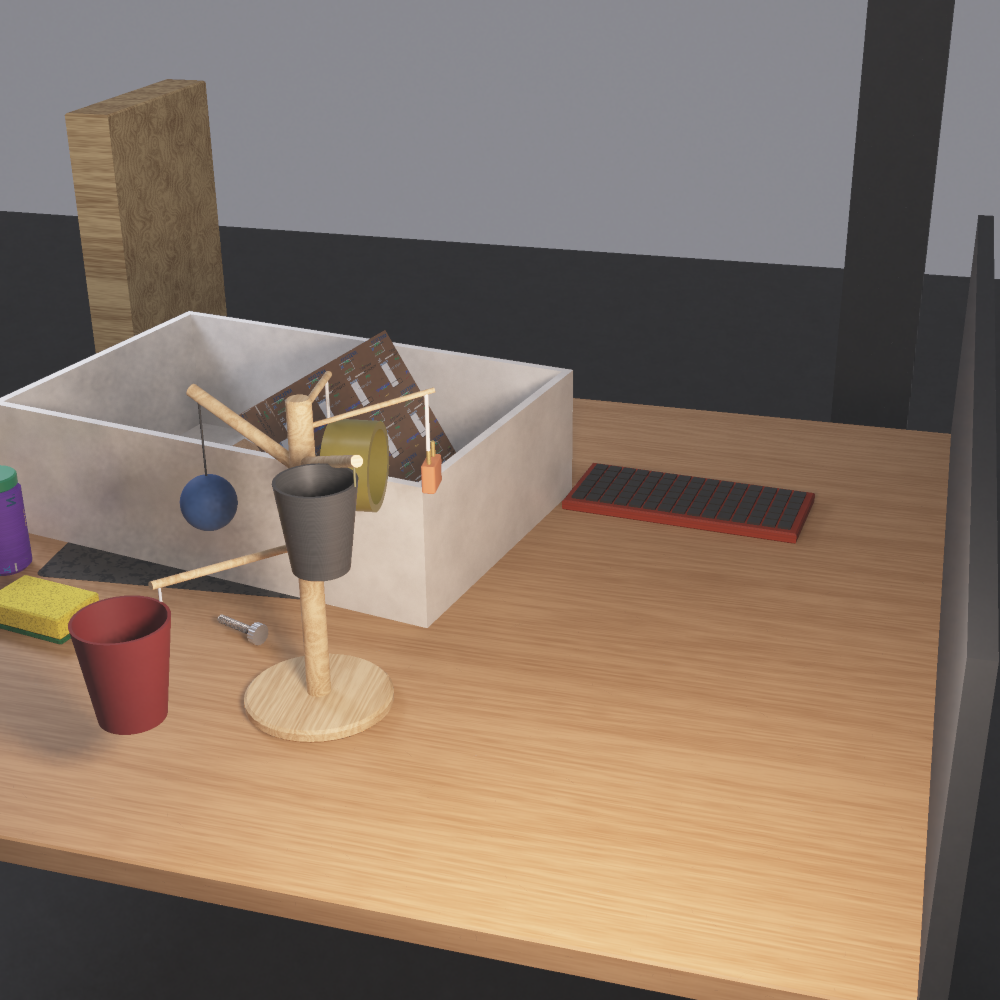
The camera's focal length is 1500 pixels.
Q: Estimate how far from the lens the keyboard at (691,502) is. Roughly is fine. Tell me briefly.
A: 1.9 m or so.
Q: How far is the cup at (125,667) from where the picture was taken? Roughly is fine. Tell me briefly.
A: 1.3 m from the camera.
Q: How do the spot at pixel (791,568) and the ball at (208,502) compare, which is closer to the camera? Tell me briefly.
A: That would be the ball at (208,502).
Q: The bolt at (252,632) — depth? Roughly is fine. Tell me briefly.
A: That's 1.6 m.
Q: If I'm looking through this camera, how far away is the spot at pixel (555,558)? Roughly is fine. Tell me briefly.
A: The spot at pixel (555,558) sits about 1.8 m away.
